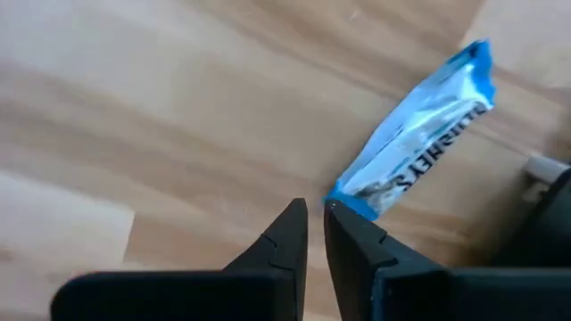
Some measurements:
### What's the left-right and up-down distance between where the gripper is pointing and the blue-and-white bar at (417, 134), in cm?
4.2 right, then 2.4 up

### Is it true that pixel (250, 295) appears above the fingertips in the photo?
no

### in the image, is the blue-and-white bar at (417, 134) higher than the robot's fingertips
yes

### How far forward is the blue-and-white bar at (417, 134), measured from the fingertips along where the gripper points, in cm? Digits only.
2.1

